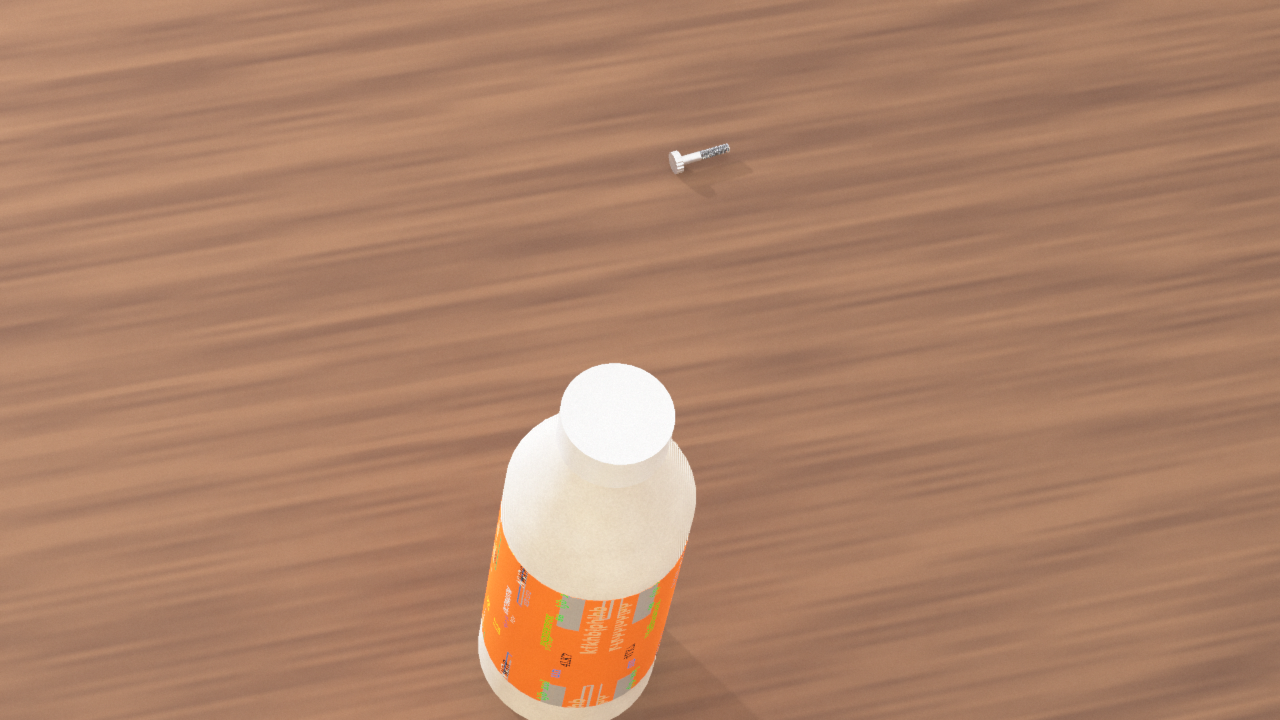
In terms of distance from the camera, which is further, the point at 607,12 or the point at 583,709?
the point at 607,12

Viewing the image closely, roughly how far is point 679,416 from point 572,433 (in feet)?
0.566

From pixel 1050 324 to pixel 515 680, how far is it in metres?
0.219

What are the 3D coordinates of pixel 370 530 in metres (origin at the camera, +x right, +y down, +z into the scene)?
(-0.080, 0.050, 1.100)

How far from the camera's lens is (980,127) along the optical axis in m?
1.196

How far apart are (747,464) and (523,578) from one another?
136mm

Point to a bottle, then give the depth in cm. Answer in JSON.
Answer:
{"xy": [587, 550], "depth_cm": 98.5}

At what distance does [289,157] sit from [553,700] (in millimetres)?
208

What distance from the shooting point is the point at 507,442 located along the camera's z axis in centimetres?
112.0

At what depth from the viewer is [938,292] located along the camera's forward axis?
1163 millimetres

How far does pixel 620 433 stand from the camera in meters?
0.963

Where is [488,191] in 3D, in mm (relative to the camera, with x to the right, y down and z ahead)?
(-47, -53, 1163)

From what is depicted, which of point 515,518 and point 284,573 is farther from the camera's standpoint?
point 284,573

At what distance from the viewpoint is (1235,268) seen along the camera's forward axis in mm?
1180

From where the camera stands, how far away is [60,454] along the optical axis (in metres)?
1.101

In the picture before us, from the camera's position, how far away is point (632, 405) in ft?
3.173

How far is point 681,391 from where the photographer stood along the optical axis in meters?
1.135
